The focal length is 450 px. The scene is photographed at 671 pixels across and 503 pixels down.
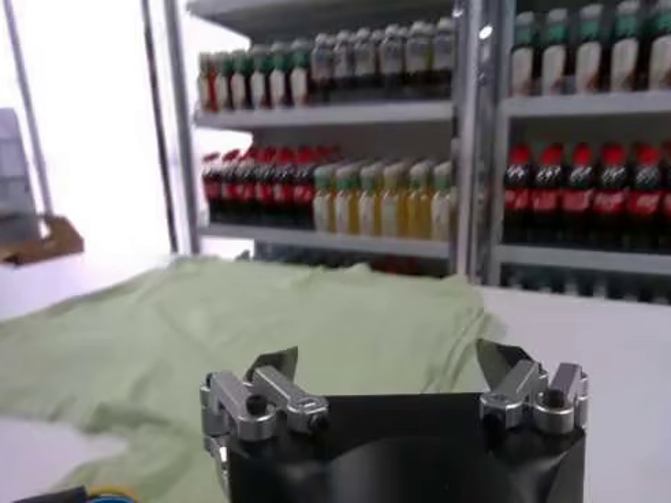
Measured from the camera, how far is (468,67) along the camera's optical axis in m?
0.602

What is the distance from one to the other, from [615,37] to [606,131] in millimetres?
168

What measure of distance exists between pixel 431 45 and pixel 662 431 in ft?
2.110

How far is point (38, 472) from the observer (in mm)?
290

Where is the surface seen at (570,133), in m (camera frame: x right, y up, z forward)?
(0.409, 0.206, 0.741)

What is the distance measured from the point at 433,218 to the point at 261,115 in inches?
15.92

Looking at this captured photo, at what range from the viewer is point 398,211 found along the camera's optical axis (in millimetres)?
741

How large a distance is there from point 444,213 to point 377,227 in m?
0.126

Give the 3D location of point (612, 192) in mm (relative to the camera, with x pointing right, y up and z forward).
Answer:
(413, 89, 626)

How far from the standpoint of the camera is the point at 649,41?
581 millimetres

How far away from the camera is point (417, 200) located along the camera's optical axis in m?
0.729

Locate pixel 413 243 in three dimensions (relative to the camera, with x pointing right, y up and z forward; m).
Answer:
(0.131, 0.012, 0.734)

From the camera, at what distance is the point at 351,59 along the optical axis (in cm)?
79.5

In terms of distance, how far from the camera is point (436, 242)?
718 millimetres

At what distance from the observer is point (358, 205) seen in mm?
768

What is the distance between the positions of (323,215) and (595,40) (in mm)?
504

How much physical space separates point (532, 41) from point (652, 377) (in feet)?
1.706

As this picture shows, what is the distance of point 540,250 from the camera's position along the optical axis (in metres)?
0.664
